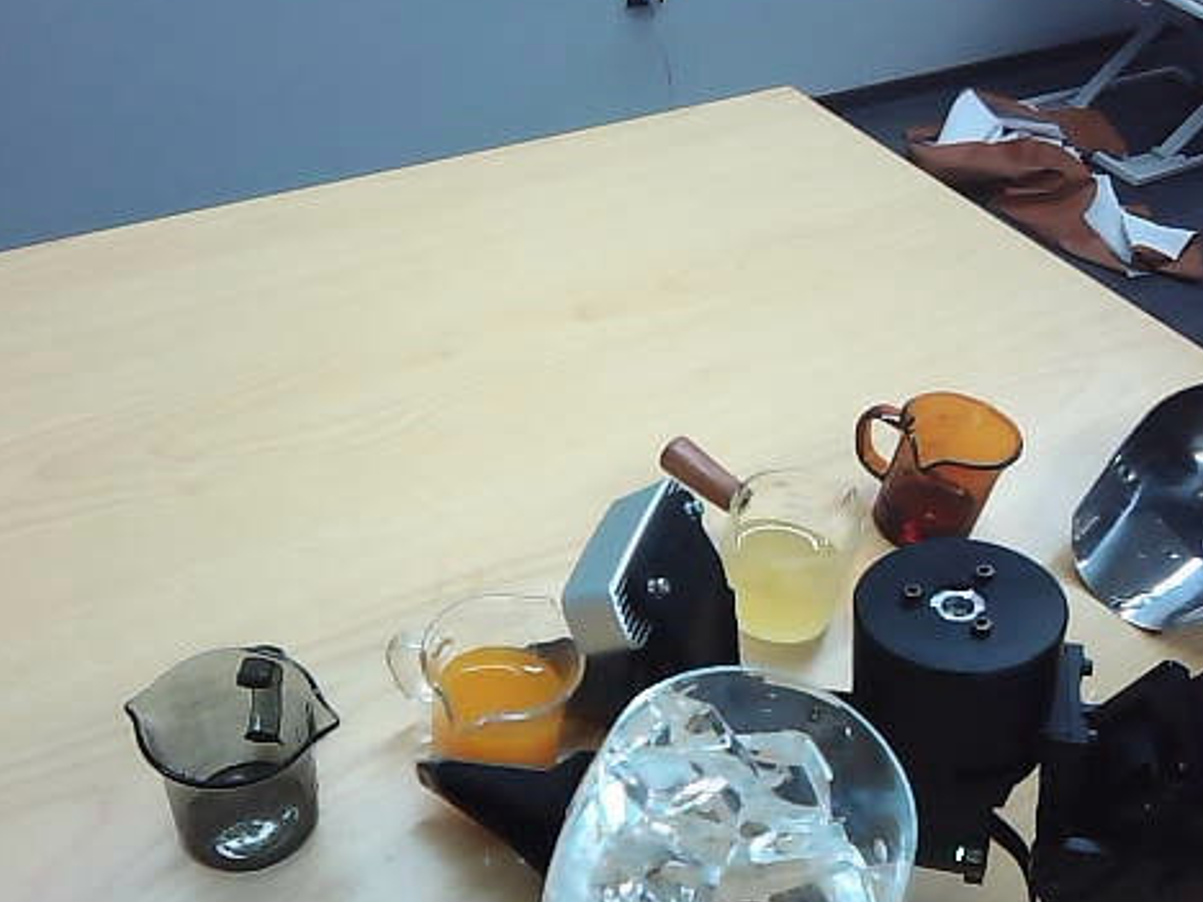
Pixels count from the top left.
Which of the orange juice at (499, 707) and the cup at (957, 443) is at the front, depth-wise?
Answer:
orange juice
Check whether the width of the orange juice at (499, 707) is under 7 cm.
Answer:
yes
